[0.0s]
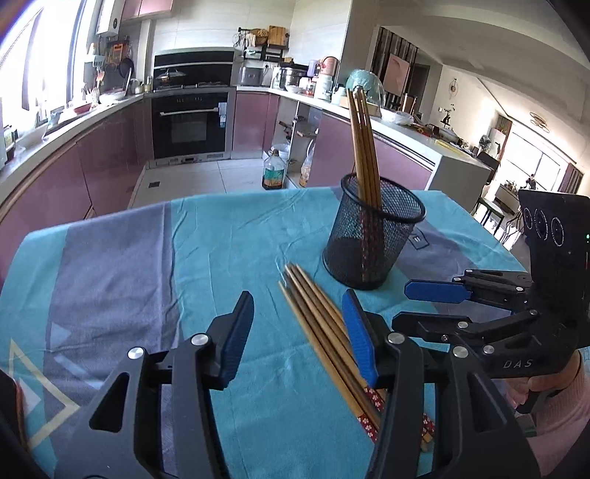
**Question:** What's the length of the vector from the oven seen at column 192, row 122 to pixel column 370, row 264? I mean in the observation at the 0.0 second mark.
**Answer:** Roughly 2.20 m

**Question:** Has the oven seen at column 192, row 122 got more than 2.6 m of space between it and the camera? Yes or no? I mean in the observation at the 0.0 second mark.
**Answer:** No

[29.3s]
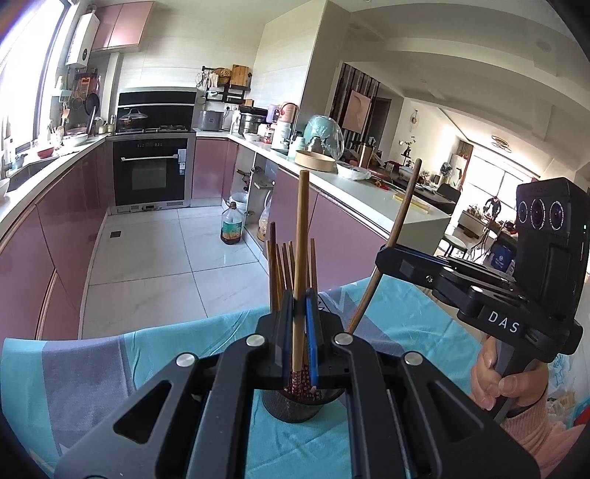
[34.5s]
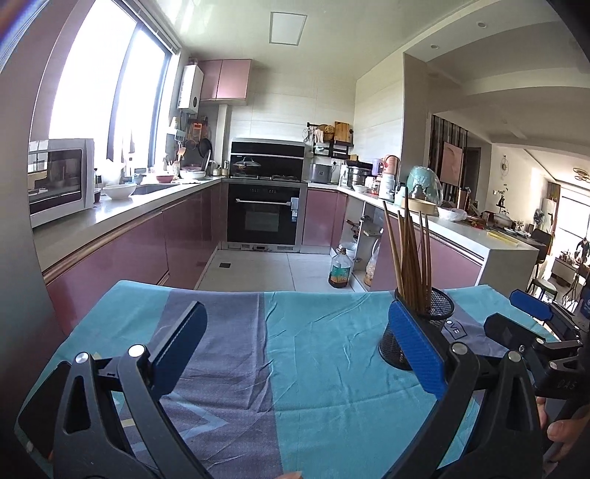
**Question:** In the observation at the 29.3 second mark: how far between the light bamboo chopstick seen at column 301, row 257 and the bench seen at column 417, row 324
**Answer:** Roughly 0.44 m

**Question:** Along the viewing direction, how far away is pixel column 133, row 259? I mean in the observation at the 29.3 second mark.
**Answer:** Roughly 1.32 m

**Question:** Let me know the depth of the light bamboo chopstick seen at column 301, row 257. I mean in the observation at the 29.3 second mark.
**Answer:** Roughly 0.12 m

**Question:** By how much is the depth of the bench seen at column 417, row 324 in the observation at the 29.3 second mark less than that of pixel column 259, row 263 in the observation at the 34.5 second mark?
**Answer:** 1.77 m

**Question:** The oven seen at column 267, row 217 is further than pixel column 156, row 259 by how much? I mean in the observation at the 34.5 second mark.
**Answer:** Roughly 1.53 m

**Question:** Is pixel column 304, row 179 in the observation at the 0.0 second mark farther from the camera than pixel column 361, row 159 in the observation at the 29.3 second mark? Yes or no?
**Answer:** Yes

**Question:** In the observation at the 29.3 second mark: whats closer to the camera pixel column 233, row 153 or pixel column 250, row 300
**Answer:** Pixel column 250, row 300

